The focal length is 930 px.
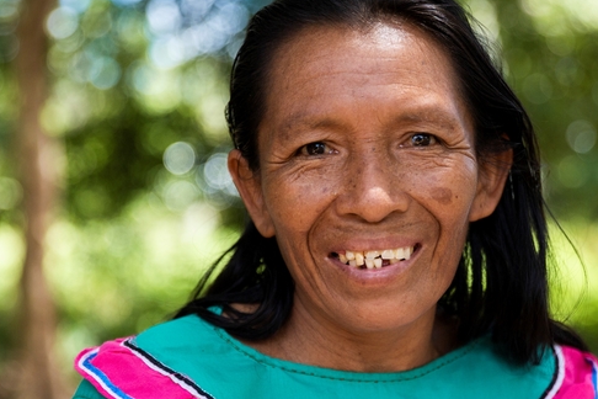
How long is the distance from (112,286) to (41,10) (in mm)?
4733

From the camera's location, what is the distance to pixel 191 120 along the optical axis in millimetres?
8971

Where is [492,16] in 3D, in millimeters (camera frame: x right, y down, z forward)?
(2166, -2043, 10351)

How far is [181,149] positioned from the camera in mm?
9053

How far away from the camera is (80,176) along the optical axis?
9.39m

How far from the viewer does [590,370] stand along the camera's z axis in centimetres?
191

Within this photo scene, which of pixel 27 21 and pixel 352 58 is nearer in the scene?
pixel 352 58

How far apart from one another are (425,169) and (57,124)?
9.14 metres

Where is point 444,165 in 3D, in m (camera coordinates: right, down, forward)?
(0.25, -0.06, 1.60)

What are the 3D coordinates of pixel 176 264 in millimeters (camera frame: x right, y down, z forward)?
(-1586, 843, 12206)

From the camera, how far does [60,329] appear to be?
11296mm

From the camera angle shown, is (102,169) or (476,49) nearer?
(476,49)

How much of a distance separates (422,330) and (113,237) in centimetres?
1056

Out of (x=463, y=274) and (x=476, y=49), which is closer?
(x=476, y=49)

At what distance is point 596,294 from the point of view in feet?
40.5

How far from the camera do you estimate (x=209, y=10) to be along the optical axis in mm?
8004

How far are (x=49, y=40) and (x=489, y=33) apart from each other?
6622 mm

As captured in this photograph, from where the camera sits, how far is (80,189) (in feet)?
31.2

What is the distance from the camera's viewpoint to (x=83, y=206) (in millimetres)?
9969

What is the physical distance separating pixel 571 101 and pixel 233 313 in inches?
364

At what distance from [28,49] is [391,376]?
688cm

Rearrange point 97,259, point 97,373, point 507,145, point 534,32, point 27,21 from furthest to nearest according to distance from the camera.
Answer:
point 97,259
point 534,32
point 27,21
point 507,145
point 97,373

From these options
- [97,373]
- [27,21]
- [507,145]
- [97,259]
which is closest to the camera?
[97,373]
